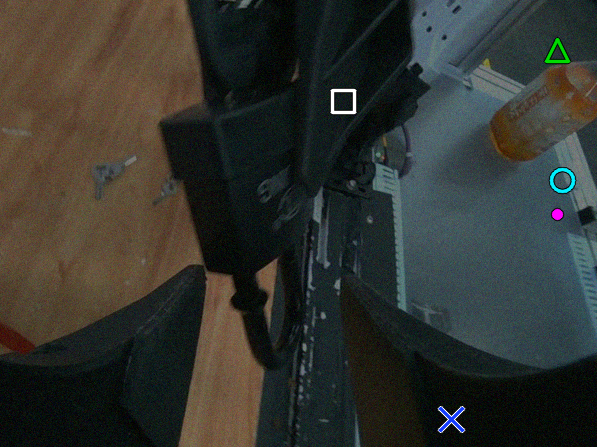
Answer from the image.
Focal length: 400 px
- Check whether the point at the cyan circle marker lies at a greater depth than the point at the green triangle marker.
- No.
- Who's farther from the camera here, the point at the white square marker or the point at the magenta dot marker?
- The point at the magenta dot marker.
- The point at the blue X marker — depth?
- 0.056 metres.
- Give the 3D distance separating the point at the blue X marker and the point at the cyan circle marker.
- 0.865 metres.
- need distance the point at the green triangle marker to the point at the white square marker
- 3.811 metres.
